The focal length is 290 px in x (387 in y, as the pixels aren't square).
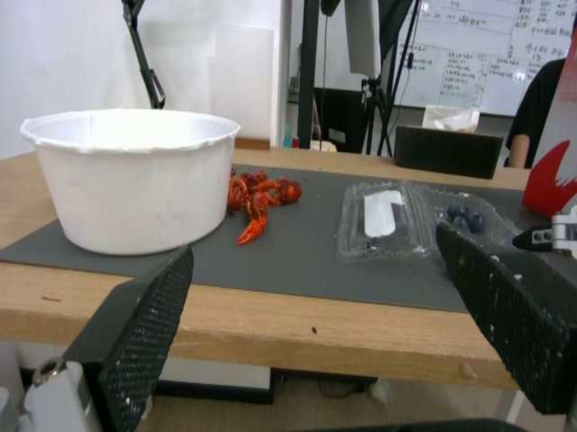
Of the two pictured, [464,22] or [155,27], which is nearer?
[155,27]

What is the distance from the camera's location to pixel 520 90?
2.488 metres

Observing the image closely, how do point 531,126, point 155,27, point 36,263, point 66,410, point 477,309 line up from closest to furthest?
point 66,410 → point 477,309 → point 36,263 → point 155,27 → point 531,126

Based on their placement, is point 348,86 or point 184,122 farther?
point 348,86

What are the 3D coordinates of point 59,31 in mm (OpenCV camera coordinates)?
(-606, -374, 762)

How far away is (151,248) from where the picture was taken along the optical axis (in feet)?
0.982

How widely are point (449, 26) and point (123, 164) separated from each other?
278.4 centimetres

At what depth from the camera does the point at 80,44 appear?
0.772m

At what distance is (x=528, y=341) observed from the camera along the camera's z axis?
0.074 meters

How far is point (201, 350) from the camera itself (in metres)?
0.225

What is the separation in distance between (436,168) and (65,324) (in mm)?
750

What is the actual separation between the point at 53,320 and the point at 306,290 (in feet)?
0.679

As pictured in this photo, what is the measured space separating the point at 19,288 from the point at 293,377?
110.7 cm

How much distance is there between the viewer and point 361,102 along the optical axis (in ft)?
8.570

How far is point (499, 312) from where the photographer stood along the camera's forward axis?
8.5 centimetres

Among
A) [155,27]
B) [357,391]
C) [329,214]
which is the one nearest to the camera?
[329,214]

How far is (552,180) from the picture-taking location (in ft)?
1.527

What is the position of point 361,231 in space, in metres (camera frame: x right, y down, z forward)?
(0.091, 0.011, 0.365)

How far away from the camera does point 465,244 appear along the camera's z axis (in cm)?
10.0

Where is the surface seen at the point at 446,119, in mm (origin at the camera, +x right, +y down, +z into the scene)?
(403, -192, 738)

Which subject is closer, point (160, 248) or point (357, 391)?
point (160, 248)

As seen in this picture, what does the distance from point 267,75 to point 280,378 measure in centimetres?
89.3

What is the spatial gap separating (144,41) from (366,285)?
78.8 cm
